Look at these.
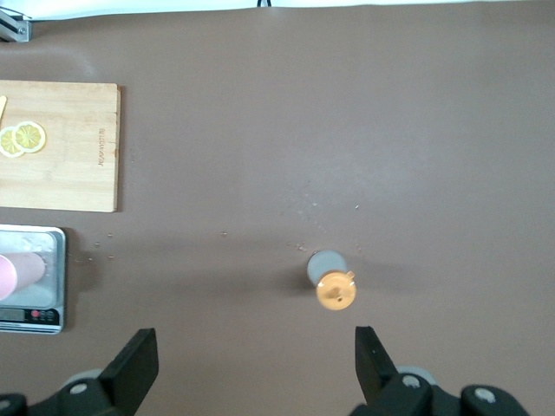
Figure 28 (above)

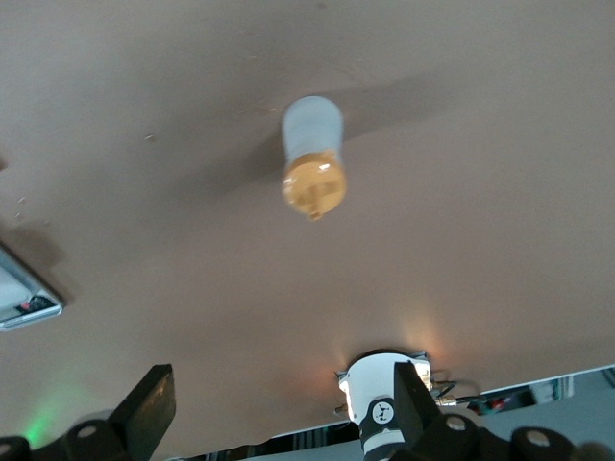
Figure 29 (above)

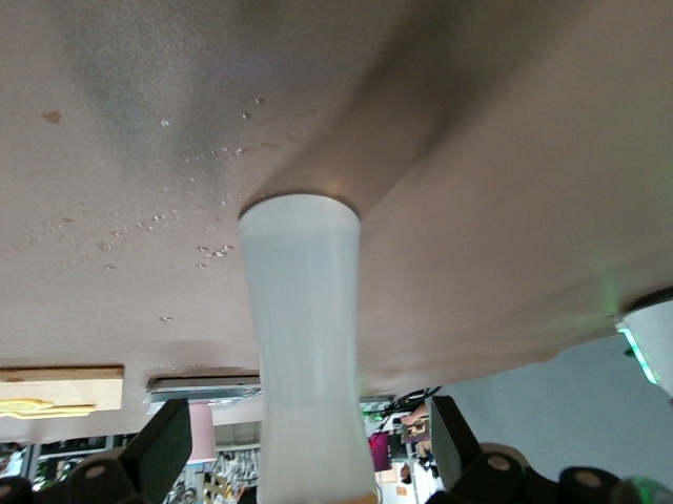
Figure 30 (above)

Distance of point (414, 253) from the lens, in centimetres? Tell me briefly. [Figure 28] About 61.5 centimetres from the camera.
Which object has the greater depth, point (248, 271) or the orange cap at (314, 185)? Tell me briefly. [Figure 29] Point (248, 271).
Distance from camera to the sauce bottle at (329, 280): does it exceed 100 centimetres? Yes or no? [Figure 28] No
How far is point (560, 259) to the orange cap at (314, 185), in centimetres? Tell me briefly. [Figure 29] Estimated: 48.1 centimetres.
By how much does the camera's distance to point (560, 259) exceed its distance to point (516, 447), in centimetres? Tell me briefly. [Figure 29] That's about 49.2 centimetres.
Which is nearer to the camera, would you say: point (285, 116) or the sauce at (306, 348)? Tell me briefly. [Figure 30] I'd say point (285, 116).
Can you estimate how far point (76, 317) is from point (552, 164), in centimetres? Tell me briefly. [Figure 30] Close to 37.4 centimetres.
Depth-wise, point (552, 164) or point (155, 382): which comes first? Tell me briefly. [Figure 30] I'd say point (552, 164).
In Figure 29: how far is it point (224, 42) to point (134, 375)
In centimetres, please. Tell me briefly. Just about 68.7 centimetres.
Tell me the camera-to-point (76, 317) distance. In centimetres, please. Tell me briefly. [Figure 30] About 34.3 centimetres.
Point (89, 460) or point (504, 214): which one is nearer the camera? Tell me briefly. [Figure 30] I'd say point (89, 460).
